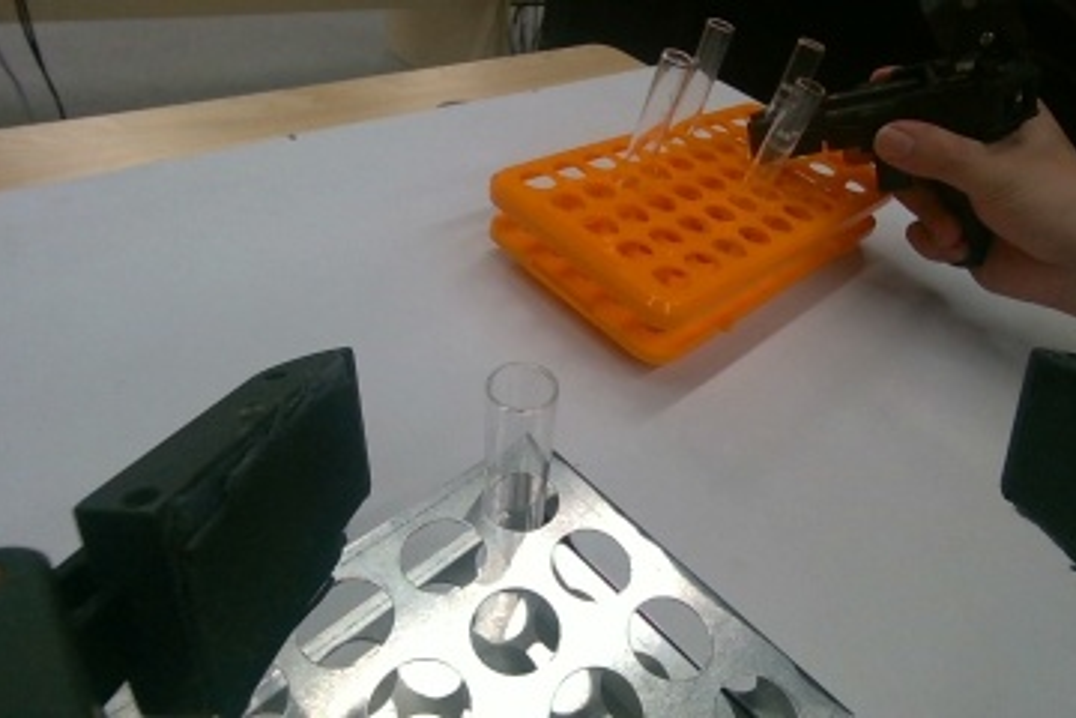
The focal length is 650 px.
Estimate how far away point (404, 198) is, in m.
0.372
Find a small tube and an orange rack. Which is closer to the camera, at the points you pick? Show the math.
Small tube: at (521, 387), depth ≈ 12.9 cm
Orange rack: at (662, 243), depth ≈ 31.3 cm
Comparison: 12.9 < 31.3
Answer: small tube
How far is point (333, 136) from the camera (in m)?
0.404
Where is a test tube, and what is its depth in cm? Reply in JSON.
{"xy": [790, 124], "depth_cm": 31.7}
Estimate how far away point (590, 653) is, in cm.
13.5
